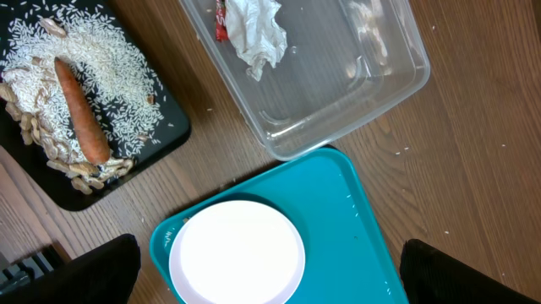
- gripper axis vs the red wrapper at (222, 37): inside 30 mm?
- No.
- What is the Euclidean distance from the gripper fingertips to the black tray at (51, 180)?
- 35.7 cm.
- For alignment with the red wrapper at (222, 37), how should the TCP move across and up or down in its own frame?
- Left by 5.8 cm, up by 5.3 cm.
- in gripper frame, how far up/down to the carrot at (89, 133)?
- Down by 4.5 cm.
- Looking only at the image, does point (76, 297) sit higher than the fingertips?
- No.
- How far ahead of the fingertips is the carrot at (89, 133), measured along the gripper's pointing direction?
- 21.8 cm.
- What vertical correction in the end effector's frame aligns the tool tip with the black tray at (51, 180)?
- Down by 10.4 cm.
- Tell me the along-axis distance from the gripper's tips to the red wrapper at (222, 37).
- 27.8 cm.
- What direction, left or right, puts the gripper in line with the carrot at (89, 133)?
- Left.
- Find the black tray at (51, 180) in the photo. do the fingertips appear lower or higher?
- Lower.
